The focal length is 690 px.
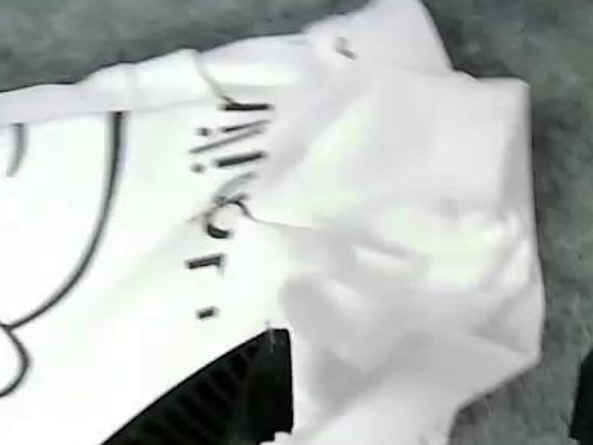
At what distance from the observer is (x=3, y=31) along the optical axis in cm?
19.1

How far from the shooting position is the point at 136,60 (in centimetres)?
19.1

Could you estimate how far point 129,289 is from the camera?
0.196 meters

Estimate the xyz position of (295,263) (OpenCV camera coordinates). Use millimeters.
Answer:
(0, 11, 191)

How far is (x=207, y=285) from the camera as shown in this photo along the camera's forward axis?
0.194m

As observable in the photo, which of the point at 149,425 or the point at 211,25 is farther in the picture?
the point at 211,25

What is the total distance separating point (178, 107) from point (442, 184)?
75 millimetres

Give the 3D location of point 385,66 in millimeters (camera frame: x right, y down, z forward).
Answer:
(24, -41, 184)

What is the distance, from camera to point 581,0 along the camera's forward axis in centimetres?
18.6

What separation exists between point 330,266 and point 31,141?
8.8 centimetres

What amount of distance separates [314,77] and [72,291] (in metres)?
0.089

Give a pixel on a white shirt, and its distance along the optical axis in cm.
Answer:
(230, 262), 19.3 cm

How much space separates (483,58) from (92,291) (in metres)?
0.126

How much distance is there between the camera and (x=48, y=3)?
0.189 metres

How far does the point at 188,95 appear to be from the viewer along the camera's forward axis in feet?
0.627

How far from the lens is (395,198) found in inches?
7.43

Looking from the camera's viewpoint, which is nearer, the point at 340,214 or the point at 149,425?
the point at 149,425
